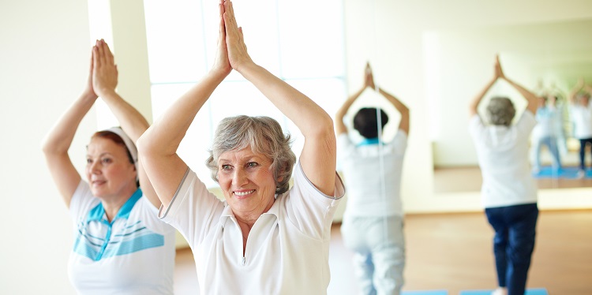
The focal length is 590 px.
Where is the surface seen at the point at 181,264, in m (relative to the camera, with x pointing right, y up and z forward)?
(-0.48, -0.49, 2.47)

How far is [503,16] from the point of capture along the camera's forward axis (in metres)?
2.70

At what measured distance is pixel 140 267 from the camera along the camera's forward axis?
1.91 m

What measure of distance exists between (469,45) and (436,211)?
79 centimetres

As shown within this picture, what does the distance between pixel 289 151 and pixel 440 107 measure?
1.43 meters

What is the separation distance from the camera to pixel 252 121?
1.46m

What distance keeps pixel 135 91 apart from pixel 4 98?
1.62 ft

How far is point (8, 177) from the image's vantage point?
2301 millimetres

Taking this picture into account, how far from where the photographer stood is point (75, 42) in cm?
230

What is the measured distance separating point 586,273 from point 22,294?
259 cm

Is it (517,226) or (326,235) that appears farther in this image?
(517,226)

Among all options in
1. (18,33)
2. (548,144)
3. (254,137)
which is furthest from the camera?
(548,144)

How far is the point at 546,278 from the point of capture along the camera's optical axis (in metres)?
2.96

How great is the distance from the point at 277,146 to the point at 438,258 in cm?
175

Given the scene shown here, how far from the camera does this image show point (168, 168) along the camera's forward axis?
1.49 m

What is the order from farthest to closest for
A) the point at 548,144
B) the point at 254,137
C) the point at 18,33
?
the point at 548,144
the point at 18,33
the point at 254,137

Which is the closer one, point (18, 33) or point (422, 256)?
point (18, 33)

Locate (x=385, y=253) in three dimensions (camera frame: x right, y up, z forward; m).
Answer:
(0.43, -0.51, 2.86)

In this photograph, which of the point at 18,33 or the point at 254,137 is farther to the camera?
the point at 18,33

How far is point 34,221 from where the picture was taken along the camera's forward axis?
2.34 metres

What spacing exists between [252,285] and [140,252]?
2.13 feet

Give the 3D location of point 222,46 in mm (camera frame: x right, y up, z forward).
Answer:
(-182, 251, 1479)

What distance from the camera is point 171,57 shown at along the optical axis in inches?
89.5
